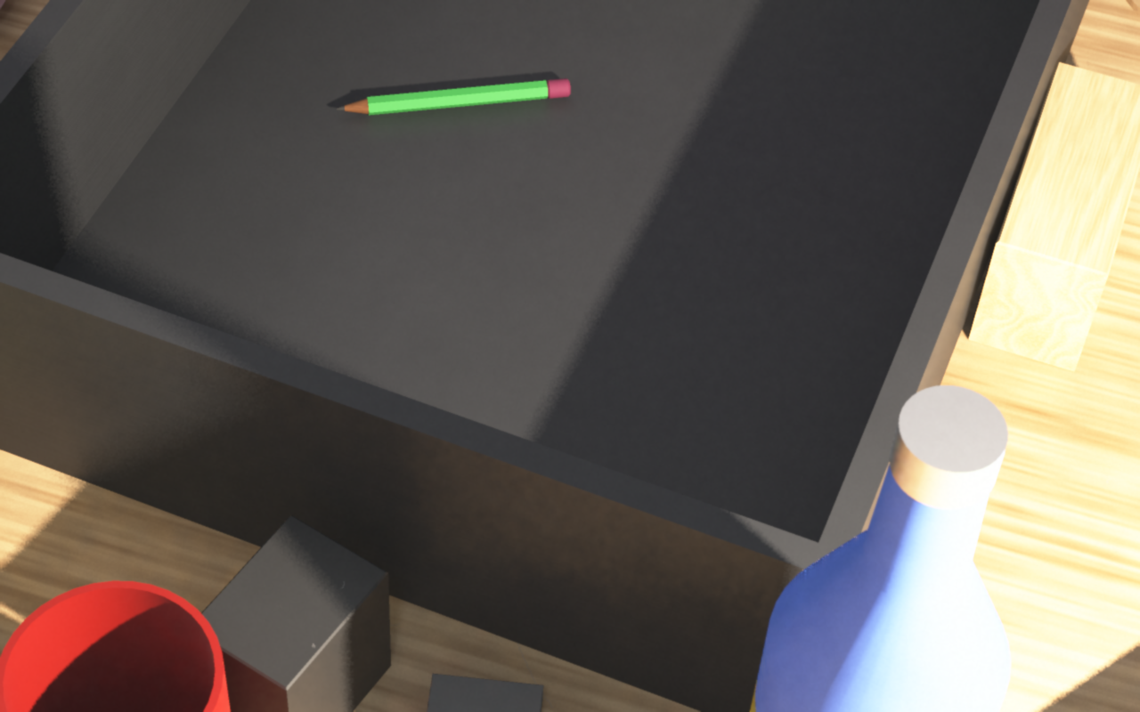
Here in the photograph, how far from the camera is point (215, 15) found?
1117 mm

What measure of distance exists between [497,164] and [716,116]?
0.366 ft

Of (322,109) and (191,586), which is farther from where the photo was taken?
(322,109)

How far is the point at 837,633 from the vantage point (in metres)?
0.686

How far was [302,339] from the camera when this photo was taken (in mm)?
1019

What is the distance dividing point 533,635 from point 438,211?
238 millimetres

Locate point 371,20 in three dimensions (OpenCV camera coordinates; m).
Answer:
(-0.099, -0.167, 1.147)

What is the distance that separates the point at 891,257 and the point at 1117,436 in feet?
0.439

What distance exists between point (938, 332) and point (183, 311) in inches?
13.54

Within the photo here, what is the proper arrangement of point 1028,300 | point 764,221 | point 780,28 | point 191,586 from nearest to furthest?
point 191,586 < point 1028,300 < point 764,221 < point 780,28

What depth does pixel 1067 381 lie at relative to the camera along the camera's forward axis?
1028mm

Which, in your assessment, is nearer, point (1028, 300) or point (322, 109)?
point (1028, 300)

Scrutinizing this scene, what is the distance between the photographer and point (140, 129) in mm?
1077

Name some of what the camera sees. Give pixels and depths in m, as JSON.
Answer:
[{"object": "block", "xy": [1062, 220], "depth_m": 0.997}]

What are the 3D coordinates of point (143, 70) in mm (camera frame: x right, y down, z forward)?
(-196, -131, 1060)

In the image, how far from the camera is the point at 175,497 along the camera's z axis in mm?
950

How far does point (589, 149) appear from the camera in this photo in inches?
43.26

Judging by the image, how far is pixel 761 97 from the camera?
112.6cm
